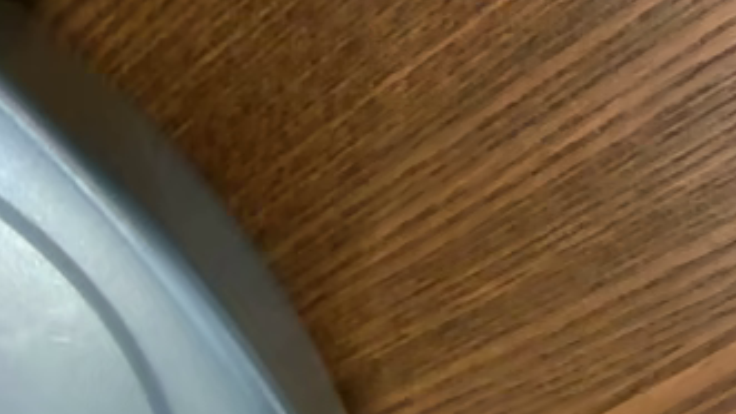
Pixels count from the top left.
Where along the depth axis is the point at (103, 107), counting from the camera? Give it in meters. 0.092 meters
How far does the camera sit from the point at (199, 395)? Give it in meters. 0.103 meters
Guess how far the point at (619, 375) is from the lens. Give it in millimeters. 99 millimeters
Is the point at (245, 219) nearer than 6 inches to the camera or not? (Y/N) Y
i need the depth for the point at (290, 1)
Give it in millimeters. 89 millimeters
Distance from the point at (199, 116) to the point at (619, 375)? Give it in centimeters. 6.7 centimeters
